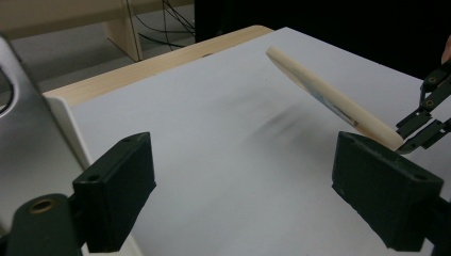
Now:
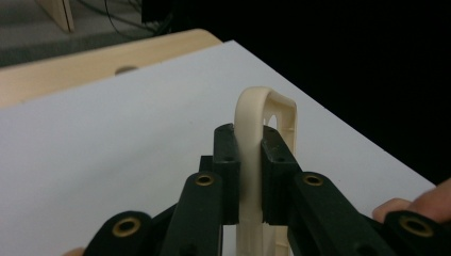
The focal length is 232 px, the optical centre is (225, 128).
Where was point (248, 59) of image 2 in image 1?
[301, 37]
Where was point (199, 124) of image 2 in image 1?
[272, 80]
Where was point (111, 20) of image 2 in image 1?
[170, 46]
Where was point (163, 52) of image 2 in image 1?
[232, 43]
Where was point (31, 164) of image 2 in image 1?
[170, 105]
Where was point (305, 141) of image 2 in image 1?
[364, 85]
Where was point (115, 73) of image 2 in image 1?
[202, 58]
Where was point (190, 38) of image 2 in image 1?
[250, 31]
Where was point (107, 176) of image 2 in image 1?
[217, 110]
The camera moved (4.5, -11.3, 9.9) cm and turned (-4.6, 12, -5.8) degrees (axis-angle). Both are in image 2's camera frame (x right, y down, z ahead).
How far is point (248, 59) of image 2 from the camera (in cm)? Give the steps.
Same point in image 1: (301, 37)
Lens distortion: small
With the camera's turn undone = (301, 37) rotated by (4.6, -12, 5.8) degrees = (261, 26)
Parallax in y = 26 - 59 = -33 px
Pixels from centre = 26 - 128 = -102 px
Depth = (focal length * move down - pixels from centre * move ahead) / parallax = (232 * (-11.3) - (-102) * 9.9) / (-33) = (-2621.6 - (-1009.8)) / (-33) = -1611.8 / (-33) = 48.8 cm
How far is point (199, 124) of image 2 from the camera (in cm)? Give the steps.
Same point in image 1: (272, 80)
Lens distortion: small
With the camera's turn undone = (272, 80) rotated by (4.6, -12, 5.8) degrees = (229, 64)
Parallax in y = 64 - 124 = -60 px
Pixels from centre = 64 - 128 = -64 px
Depth = (focal length * move down - pixels from centre * move ahead) / parallax = (232 * (-11.3) - (-64) * 9.9) / (-60) = (-2621.6 - (-633.6)) / (-60) = -1988 / (-60) = 33.1 cm
